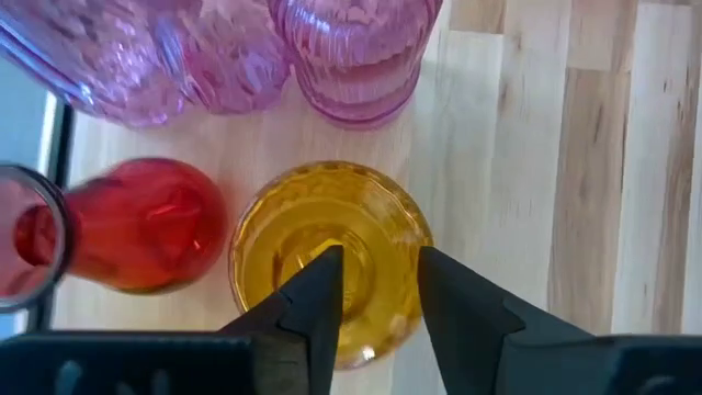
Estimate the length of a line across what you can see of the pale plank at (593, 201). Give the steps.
True size ≈ 4.2 cm
Endpoints: (556, 198), (620, 204)
Size in the image = √((620 - 556)² + (204 - 198)²) = 64 px
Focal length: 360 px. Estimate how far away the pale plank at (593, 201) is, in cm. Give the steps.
Depth = focal length × true size / size in the image = 360 × 4.2 / 64 = 23.6 cm
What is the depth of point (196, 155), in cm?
20.2
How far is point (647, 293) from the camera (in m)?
0.23
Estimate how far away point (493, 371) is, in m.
0.06
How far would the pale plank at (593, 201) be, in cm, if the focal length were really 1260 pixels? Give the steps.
Depth = focal length × true size / size in the image = 1260 × 4.2 / 64 = 82.7 cm
